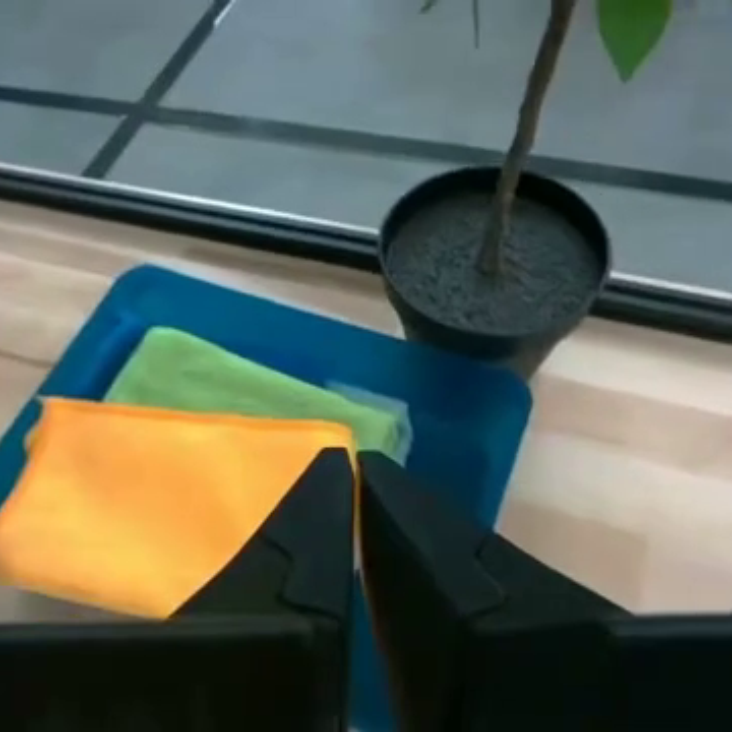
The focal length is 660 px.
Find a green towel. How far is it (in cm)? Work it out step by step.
Position in the image: (236, 387)
Edges: (126, 362), (406, 420)
Size in pixels = √((406 − 126)² + (420 − 362)²) = 286 px
True size ≈ 16.0 cm
Depth = focal length × true size / size in pixels = 660 × 16.0 / 286 = 36.9 cm
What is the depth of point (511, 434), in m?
0.347
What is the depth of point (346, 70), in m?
2.107
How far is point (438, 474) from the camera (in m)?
0.385
